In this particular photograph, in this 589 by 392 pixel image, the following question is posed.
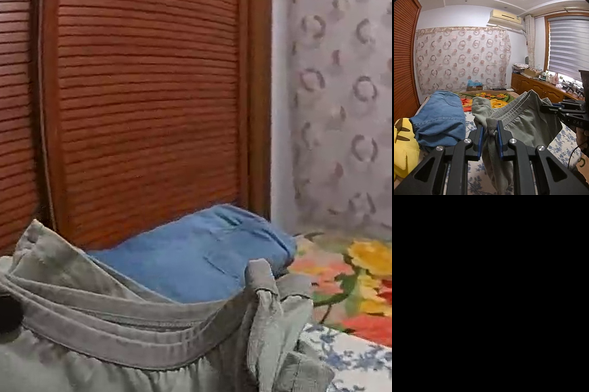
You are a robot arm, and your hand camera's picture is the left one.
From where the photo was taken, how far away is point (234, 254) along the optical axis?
43.8 centimetres

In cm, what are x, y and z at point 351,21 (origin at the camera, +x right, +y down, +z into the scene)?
(76.6, -99.5, 195.3)

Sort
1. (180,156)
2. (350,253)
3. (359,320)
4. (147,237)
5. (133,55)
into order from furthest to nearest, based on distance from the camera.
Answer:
(350,253) > (180,156) > (133,55) > (359,320) > (147,237)

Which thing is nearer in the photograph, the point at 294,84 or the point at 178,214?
the point at 178,214

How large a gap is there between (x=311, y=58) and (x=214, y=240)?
6.525ft

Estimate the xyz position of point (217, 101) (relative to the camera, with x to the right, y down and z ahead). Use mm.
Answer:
(59, -304, 1277)

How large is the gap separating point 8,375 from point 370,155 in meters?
2.132

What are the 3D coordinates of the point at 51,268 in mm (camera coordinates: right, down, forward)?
(-79, 35, 207)

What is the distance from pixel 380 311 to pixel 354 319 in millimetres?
96

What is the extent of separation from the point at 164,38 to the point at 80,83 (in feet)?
0.963

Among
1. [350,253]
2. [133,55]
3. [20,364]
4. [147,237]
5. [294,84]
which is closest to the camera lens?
[20,364]

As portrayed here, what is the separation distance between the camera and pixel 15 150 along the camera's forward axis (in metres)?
0.864

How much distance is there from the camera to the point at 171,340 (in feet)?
0.529

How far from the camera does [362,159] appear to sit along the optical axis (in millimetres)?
2054

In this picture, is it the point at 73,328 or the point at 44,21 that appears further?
the point at 44,21

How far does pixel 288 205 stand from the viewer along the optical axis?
2.434 meters

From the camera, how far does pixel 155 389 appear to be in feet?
0.490

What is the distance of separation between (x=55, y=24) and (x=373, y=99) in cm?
166.2

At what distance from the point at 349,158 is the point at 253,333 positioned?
2158 mm

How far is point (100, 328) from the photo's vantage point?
0.172 meters

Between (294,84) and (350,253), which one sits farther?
(294,84)

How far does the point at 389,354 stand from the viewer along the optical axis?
0.375 meters

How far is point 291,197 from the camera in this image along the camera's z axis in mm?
2415
